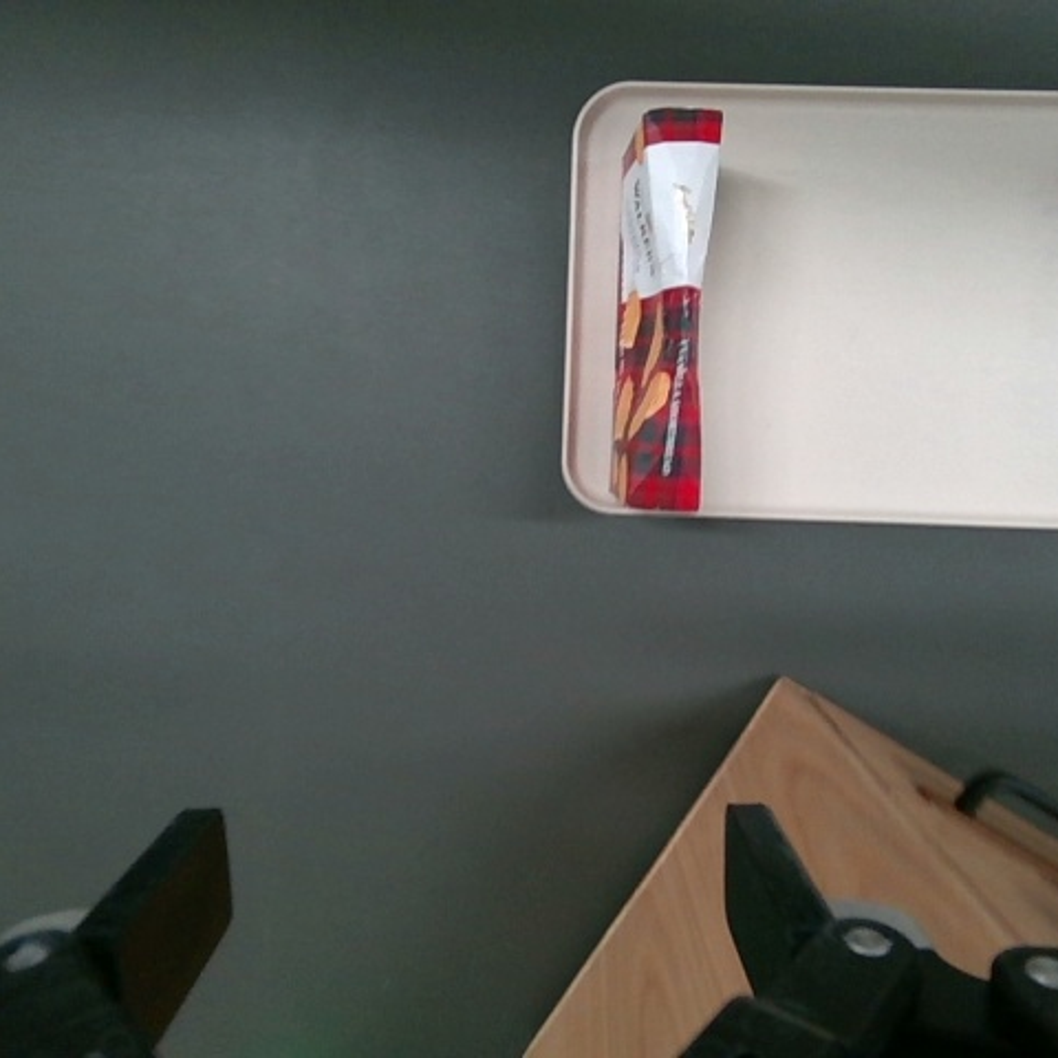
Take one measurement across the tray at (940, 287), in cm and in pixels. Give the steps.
True span ≈ 26.7 cm
Edge pixels: (872, 521), (887, 90)
Span in the image = √((887 - 872)² + (521 - 90)²) = 431 px
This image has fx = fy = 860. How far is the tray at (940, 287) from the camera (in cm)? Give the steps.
Distance from the camera = focal length · true span / span in the image = 860 · 26.7 / 431 = 53.3 cm
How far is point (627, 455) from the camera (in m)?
0.491
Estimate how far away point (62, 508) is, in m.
0.587
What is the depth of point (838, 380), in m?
0.551
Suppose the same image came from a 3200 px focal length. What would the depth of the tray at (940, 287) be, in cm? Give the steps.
Distance from the camera = focal length · true span / span in the image = 3200 · 26.7 / 431 = 198.2 cm
